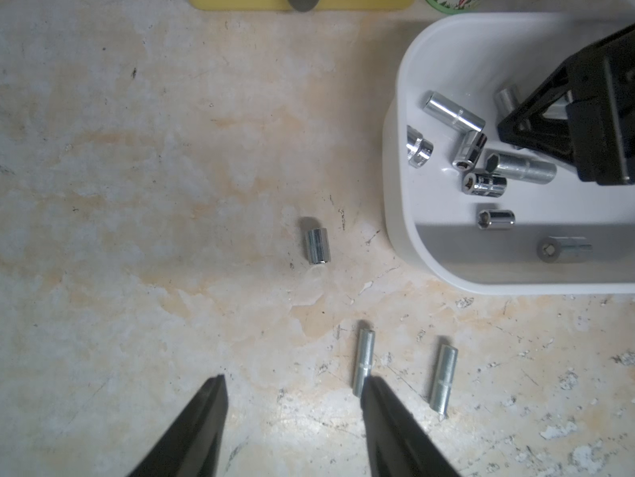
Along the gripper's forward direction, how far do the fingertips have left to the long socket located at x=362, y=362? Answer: Roughly 80 millimeters.
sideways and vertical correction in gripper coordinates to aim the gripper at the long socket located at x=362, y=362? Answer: Move 47 millimeters to the right and 84 millimeters down.
